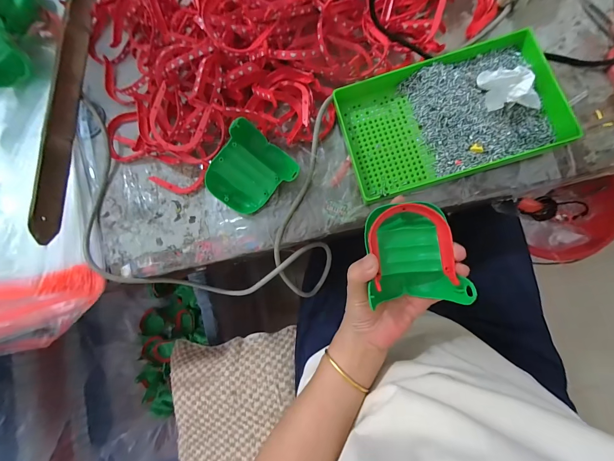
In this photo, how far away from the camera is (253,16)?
0.323m

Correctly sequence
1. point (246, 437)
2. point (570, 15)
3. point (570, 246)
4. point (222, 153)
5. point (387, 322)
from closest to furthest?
point (387, 322) < point (222, 153) < point (570, 15) < point (246, 437) < point (570, 246)

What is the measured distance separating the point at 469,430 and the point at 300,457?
16.4cm

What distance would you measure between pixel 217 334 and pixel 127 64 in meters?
0.538

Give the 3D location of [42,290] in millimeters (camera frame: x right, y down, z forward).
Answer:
(-338, 77, 354)

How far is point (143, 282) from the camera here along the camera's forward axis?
38.4 centimetres

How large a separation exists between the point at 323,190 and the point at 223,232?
144 mm

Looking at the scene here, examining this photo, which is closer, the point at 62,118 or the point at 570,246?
the point at 62,118

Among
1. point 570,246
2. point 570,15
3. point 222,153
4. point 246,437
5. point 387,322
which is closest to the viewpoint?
point 387,322

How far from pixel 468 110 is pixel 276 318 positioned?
696 mm

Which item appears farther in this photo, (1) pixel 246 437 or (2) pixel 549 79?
(1) pixel 246 437

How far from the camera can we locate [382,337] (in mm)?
296

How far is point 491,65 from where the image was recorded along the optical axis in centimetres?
34.4

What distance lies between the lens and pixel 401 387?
276 millimetres

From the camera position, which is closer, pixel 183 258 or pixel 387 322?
pixel 387 322

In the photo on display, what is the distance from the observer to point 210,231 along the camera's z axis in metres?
0.371

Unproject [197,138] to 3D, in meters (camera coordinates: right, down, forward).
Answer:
(-0.133, -0.112, 0.339)

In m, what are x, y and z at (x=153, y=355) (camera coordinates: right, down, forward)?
(-0.467, 0.381, 0.847)

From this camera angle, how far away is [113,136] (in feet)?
1.285

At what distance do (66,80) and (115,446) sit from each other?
0.973m

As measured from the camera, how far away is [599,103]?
347 millimetres

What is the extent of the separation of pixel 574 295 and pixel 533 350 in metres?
0.815

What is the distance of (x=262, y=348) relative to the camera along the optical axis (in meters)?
0.508
